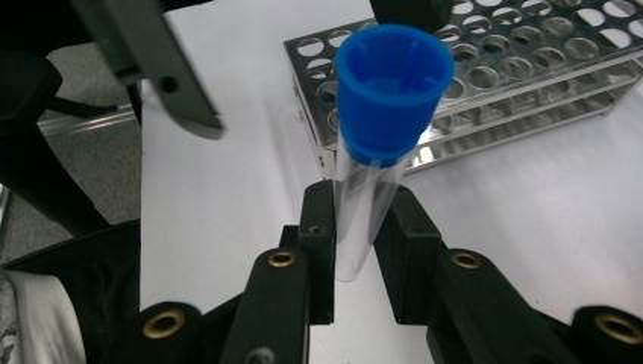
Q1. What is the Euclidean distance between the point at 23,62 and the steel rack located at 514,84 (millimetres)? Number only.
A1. 412

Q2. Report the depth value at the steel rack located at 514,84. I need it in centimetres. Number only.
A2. 20.4

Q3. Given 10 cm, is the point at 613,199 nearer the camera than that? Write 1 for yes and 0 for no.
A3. 0

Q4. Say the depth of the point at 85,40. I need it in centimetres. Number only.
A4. 123.3

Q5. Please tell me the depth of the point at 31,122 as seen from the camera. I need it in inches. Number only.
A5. 11.5

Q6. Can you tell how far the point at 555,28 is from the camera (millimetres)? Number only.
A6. 226

